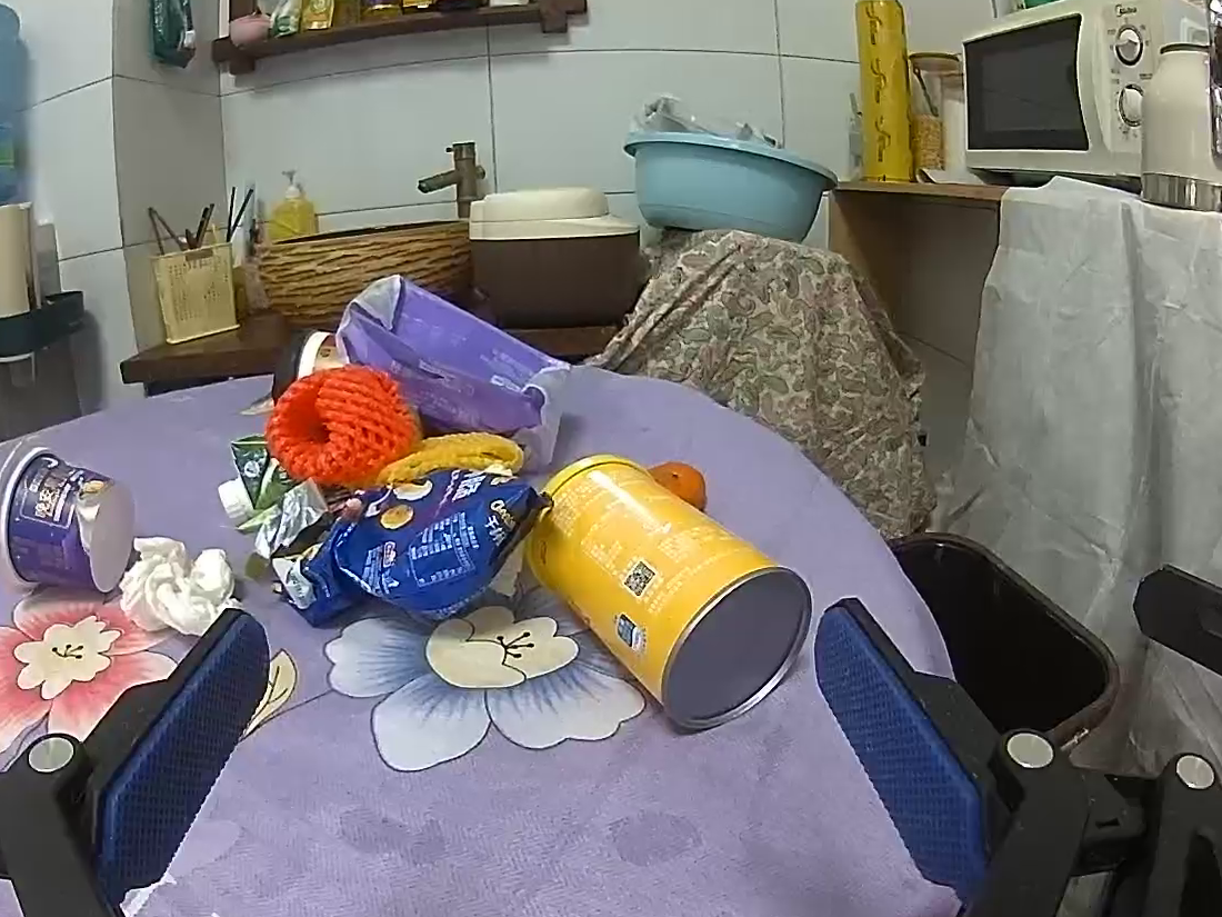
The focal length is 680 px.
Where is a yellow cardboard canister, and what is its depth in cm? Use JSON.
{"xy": [669, 586], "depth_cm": 22.3}
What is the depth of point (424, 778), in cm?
21.0
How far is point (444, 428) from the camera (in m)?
0.432
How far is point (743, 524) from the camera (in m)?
0.371
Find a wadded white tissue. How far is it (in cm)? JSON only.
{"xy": [179, 580], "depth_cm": 27.8}
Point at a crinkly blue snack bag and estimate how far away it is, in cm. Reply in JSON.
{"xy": [428, 544], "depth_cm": 27.1}
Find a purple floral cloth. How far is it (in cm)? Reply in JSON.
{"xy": [494, 893], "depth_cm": 16.4}
